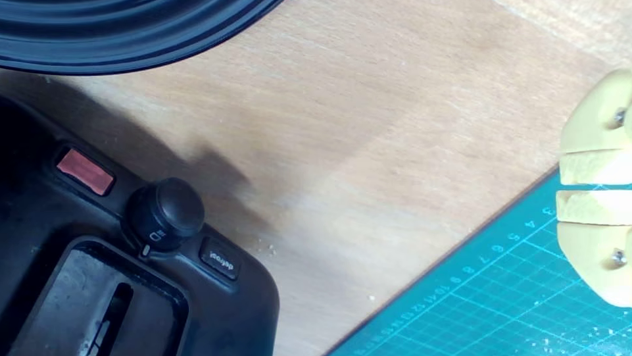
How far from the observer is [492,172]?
0.957 ft

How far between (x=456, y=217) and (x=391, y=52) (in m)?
0.126

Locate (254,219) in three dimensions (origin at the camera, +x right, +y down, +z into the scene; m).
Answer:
(-0.043, 0.029, 0.339)

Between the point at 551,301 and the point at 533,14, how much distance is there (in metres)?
0.224

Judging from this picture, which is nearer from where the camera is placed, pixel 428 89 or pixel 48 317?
pixel 48 317

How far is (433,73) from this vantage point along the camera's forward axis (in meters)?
0.252

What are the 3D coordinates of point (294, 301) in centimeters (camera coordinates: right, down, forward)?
(-1.8, 10.3, 40.3)

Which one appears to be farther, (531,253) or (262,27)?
(531,253)

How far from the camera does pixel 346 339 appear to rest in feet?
1.437

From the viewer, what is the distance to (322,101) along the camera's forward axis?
269 millimetres

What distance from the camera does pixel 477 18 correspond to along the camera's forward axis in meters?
0.231

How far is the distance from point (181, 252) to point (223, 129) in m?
0.076

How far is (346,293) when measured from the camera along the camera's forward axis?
0.388 meters

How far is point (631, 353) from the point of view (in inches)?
15.75

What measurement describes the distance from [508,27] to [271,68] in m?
0.114

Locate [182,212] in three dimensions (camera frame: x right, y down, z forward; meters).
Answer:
(-0.069, 0.018, 0.251)

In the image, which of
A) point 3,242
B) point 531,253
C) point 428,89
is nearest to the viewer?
point 3,242

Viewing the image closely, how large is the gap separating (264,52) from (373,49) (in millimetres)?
55

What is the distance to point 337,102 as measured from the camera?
26.9 centimetres

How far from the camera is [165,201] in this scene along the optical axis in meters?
0.246

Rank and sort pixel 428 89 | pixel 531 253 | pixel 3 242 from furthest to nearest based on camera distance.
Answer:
pixel 531 253
pixel 428 89
pixel 3 242

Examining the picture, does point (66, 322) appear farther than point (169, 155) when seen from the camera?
No
